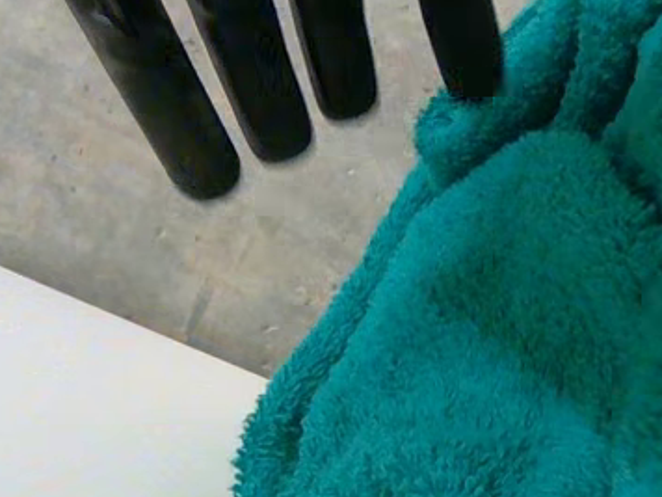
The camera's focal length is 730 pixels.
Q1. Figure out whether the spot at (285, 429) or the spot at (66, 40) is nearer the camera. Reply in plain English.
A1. Checking the spot at (66, 40) against the spot at (285, 429), the one with less depth is the spot at (285, 429).

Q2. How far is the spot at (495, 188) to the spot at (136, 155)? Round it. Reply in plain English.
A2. The distance of the spot at (495, 188) from the spot at (136, 155) is about 32 cm.

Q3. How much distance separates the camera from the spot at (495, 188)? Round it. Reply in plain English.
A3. Measured from the camera, the spot at (495, 188) is 18 cm away.

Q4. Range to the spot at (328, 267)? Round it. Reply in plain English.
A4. The spot at (328, 267) is at a depth of 46 cm.

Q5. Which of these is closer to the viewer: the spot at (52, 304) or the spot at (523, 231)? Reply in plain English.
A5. In the depth comparison of the spot at (52, 304) and the spot at (523, 231), the closer one is the spot at (523, 231).

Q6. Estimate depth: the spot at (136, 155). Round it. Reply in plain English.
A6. The spot at (136, 155) has a depth from the camera of 45 cm.

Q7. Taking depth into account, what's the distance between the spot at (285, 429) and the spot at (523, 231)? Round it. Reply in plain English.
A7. distance from the spot at (285, 429) to the spot at (523, 231) is roughly 8 cm

